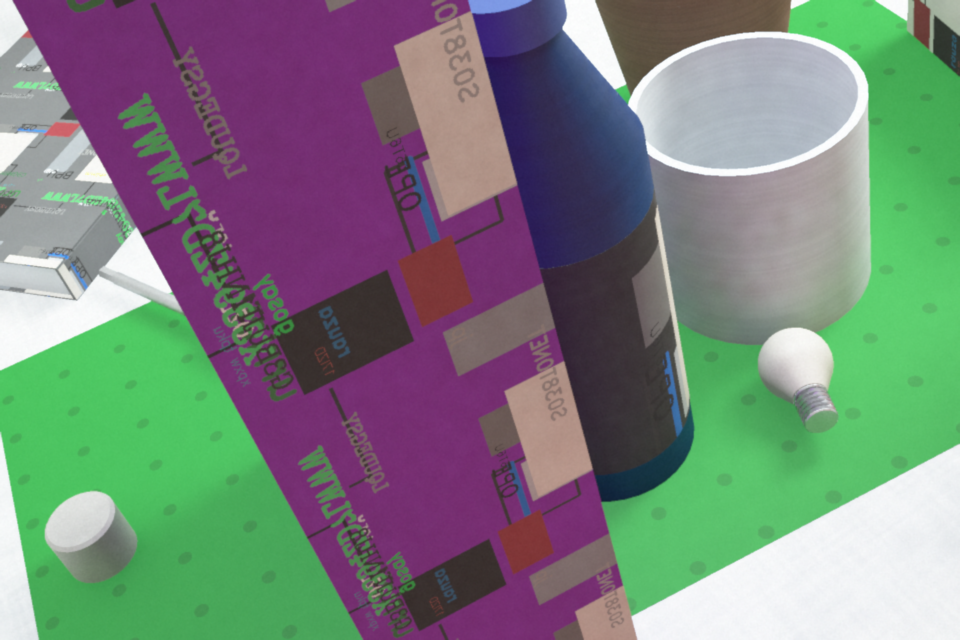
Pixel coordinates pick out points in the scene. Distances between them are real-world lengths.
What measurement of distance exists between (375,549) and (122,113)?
0.364 ft

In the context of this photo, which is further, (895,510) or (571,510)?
(895,510)

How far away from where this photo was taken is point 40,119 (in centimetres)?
65.5

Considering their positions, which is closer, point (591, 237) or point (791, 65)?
point (591, 237)

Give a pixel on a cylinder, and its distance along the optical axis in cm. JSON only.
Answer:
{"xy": [91, 537], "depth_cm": 43.9}

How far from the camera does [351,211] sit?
7.99 inches

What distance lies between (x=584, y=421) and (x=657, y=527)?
47 millimetres

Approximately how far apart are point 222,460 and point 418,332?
0.907 feet

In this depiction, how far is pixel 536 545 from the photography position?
275mm

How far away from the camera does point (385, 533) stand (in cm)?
25.2

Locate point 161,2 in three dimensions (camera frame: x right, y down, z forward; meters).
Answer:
(-0.043, -0.043, 0.170)

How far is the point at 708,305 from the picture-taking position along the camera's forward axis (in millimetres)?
456

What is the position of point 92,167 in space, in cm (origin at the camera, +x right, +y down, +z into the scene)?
(-18.7, -7.4, 61.1)

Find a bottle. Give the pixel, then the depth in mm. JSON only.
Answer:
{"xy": [592, 242], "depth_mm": 348}

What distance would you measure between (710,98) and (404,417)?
281 millimetres

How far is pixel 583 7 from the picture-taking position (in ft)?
2.135

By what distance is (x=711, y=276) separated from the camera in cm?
44.4

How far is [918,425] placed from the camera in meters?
0.420

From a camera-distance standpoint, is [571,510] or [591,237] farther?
[591,237]
